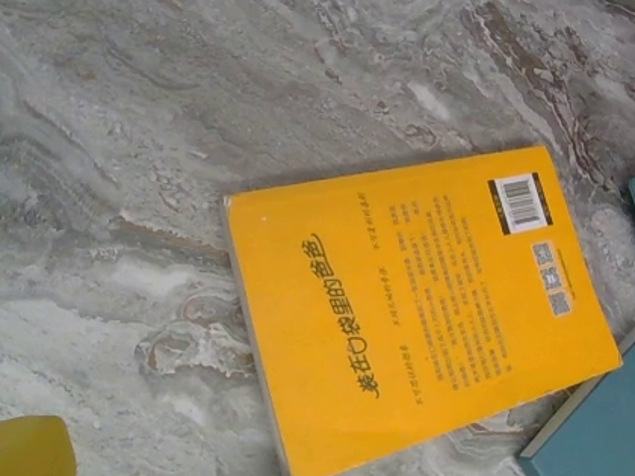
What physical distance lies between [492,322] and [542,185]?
9.5 centimetres

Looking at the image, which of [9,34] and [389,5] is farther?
[389,5]

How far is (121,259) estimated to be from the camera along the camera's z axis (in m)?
0.283

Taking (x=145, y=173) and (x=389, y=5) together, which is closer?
(x=145, y=173)

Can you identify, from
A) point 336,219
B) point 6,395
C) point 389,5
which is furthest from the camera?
point 389,5

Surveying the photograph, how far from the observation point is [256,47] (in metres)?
0.329

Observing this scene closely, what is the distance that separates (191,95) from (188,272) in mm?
93

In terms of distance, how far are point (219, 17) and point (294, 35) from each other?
0.043 metres

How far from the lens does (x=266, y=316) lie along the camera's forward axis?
0.934 feet

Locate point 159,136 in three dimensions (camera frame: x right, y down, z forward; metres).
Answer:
(-0.080, -0.051, 0.301)

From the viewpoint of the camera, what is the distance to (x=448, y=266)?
324 mm

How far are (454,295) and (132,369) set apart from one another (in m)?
0.168

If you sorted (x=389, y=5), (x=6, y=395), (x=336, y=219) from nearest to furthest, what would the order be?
(x=6, y=395) < (x=336, y=219) < (x=389, y=5)

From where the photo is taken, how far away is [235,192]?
1.010ft

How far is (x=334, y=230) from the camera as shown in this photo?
1.004 feet

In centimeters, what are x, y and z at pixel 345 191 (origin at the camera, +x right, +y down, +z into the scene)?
(1.5, -2.5, 31.5)

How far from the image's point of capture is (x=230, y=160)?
31.1 centimetres

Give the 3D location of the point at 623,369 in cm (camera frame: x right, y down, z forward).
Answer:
(18.7, 8.0, 35.5)

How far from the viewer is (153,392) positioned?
0.276 meters

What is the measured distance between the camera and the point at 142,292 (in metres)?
0.283

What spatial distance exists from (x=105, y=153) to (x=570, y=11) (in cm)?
34.1

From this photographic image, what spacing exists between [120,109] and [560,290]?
0.866ft
